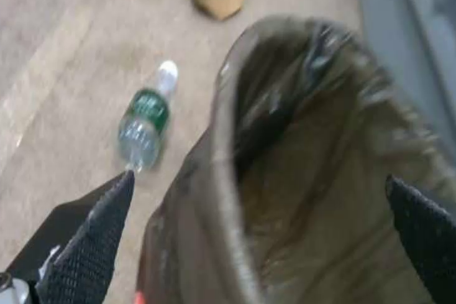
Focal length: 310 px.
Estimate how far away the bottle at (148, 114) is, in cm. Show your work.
True size ~ 5.2 cm
Opposite edges: (126, 109), (168, 119)
Apparent size = sqrt((168 - 126)**2 + (119 - 109)**2) = 43 px
Depth = focal length * true size / apparent size = 310 * 5.2 / 43 = 37.5 cm
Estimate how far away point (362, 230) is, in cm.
29.8
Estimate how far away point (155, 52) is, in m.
0.489
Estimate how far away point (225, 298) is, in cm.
13.0
